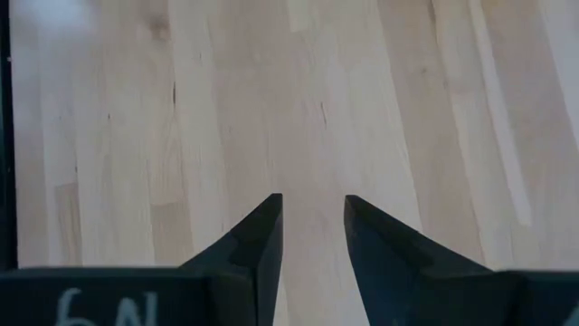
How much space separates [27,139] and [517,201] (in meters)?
0.564

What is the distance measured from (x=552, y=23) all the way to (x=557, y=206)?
17.2 cm

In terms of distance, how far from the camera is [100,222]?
342 mm

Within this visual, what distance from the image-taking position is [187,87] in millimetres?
338

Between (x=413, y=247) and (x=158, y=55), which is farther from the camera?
(x=158, y=55)

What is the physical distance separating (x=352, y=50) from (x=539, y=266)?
0.269 meters

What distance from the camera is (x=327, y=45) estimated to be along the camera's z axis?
12.34 inches

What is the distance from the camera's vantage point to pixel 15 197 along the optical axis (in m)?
0.374

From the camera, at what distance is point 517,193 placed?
0.880 ft

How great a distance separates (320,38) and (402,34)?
0.084m

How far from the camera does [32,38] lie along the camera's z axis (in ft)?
1.270

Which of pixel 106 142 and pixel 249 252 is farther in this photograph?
pixel 106 142

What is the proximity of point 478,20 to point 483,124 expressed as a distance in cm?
10.5

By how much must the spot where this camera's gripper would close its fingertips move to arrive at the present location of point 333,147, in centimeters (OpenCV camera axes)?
(3.5, -3.6, 19.3)

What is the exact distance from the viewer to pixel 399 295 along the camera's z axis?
67 millimetres

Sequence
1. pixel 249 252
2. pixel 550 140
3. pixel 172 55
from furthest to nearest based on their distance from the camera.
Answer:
1. pixel 172 55
2. pixel 550 140
3. pixel 249 252

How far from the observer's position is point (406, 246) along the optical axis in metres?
0.069

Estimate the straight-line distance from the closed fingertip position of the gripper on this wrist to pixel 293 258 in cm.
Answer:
20.5

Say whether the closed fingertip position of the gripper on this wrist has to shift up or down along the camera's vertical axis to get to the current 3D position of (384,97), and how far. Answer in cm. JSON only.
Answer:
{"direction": "up", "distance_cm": 8.7}

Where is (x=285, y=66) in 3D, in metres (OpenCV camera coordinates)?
(-0.004, -0.107, 0.319)

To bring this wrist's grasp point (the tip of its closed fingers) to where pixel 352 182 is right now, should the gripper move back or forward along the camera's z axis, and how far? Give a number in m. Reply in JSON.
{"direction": "forward", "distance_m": 0.186}

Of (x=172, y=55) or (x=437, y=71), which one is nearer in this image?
(x=437, y=71)

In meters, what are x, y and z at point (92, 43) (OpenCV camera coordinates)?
(-0.250, -0.153, 0.368)

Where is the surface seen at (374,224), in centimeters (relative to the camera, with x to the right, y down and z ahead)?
(2.4, 1.7, 8.2)

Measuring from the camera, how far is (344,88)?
30.6cm

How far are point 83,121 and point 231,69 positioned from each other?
20.0cm

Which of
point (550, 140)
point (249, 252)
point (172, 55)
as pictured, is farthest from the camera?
point (172, 55)
